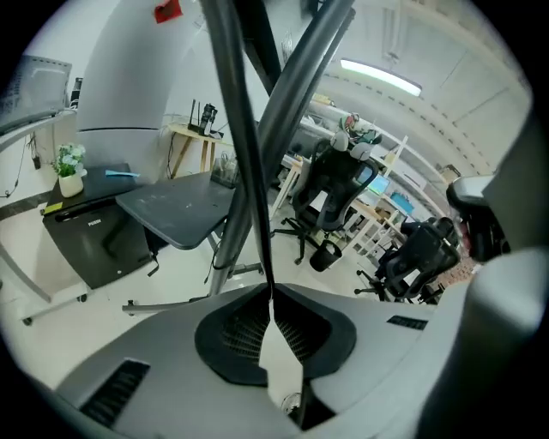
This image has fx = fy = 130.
camera distance: the point at x=365, y=210 less than the point at x=342, y=154? Reply YES or NO.
NO
Which is farther away in this picture, the point at x=272, y=217 or the point at x=379, y=136?
point at x=272, y=217
Roughly how far is the point at x=272, y=217 from the point at x=323, y=274 in the actual scene, in inches? Digits only.
35.7
Can you measure the point at x=365, y=210 to the point at x=379, y=136, in inches? Digits only.
25.8
What's the depth of the point at x=348, y=132 in this frame, in inches? Digits only.
26.8
Let me know the depth of the point at x=202, y=213. In inches, please. Digits only.
10.5
How far off is the point at x=348, y=132 from the point at x=202, y=213, in inches? Digits only.
37.0
From this vantage point, how far off is the point at x=323, y=274, in inches? Digits only.
48.9
